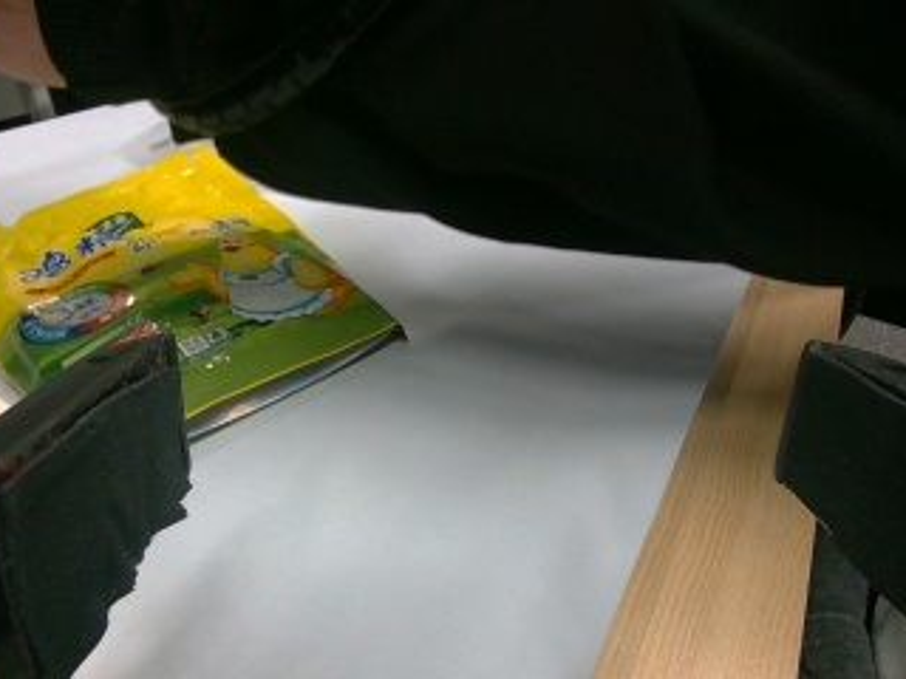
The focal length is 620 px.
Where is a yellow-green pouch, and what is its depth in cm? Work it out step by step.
Pixel: (165, 289)
Edge pixels: (2, 368), (313, 240)
Apparent span = sqrt((313 - 2)^2 + (368 - 240)^2) = 336 px
Physical span ≈ 14.2 cm
Depth = focal length * physical span / apparent span = 620 * 14.2 / 336 = 26.2 cm
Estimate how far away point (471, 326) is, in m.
0.278
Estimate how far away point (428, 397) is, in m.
0.239
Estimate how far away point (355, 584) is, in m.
0.176
